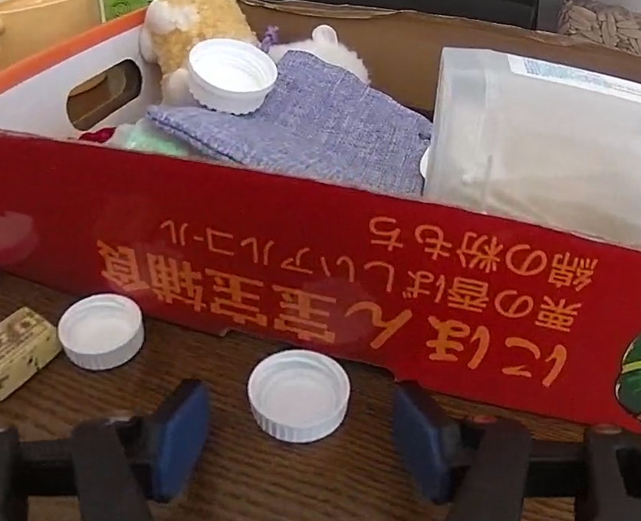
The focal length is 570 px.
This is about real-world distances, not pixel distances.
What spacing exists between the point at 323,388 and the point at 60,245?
10.7 centimetres

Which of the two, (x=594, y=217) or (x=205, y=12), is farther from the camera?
(x=205, y=12)

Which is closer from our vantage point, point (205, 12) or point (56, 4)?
point (205, 12)

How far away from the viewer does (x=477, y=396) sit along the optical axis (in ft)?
0.56

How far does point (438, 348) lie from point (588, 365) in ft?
0.15

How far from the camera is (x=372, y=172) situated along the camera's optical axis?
9.46 inches

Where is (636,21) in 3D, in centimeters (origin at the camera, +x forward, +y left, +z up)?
(38.9, -26.3, 19.6)

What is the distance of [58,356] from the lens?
18.5 centimetres

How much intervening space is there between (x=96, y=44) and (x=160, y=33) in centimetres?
3.6

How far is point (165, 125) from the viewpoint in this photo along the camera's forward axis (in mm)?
182

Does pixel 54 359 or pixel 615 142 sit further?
pixel 54 359

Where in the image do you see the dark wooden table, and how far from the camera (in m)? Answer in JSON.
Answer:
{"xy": [365, 496], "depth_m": 0.148}

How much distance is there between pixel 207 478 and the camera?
0.15m

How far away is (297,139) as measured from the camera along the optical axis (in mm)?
245

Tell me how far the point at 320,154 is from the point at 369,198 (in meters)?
0.11

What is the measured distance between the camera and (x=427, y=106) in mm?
353

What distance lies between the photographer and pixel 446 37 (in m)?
0.32

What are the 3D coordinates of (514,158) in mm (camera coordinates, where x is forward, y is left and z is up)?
(152, -54, 29)
